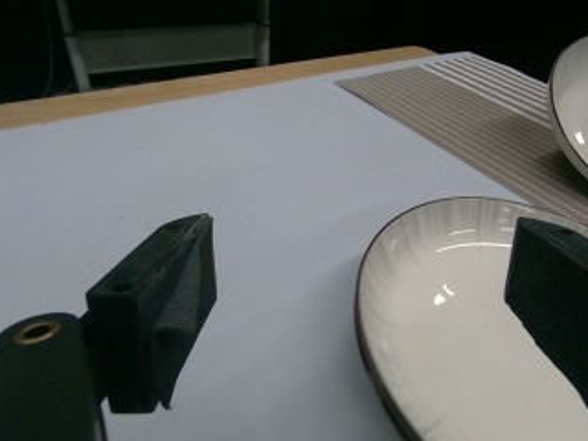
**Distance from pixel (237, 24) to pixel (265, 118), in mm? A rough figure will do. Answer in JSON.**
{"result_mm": 1476}

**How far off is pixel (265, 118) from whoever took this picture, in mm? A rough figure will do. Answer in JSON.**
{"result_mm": 393}

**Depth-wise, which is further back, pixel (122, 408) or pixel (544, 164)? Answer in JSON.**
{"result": "pixel (544, 164)"}

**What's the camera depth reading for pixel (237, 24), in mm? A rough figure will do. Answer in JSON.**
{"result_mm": 1669}

